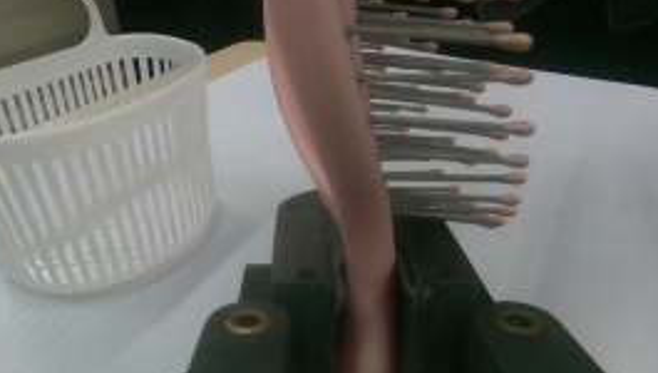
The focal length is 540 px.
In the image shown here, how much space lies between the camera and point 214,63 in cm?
60.3

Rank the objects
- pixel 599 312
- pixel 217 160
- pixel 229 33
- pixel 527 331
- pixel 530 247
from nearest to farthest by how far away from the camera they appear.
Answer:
pixel 527 331 → pixel 599 312 → pixel 530 247 → pixel 217 160 → pixel 229 33

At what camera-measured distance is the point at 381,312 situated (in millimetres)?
83

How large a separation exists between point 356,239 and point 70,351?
0.202 meters

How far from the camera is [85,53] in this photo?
29.6cm

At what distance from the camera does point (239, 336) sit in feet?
0.217

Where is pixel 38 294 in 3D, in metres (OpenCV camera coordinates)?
(-0.145, 0.054, 0.260)

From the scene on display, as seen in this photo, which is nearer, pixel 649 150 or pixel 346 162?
pixel 346 162

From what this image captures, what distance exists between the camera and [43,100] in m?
0.281

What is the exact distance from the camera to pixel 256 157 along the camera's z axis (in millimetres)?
380

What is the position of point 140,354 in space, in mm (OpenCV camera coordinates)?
(-83, 74, 231)

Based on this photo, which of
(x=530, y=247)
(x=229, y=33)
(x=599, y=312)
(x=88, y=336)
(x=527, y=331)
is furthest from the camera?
(x=229, y=33)

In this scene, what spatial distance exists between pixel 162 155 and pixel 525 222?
208mm

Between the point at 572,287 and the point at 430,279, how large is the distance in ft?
0.743

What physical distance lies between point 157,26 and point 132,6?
0.075m

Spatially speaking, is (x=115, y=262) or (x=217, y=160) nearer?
(x=115, y=262)

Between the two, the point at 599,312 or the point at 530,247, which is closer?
the point at 599,312

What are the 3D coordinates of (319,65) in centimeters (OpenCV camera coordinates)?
(-0.1, -1.6, 7.4)

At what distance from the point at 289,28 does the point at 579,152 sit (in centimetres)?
36.8

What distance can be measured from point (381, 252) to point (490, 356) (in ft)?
0.077

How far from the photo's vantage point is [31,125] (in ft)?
0.915

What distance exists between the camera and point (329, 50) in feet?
0.241

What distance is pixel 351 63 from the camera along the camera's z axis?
7.5 cm
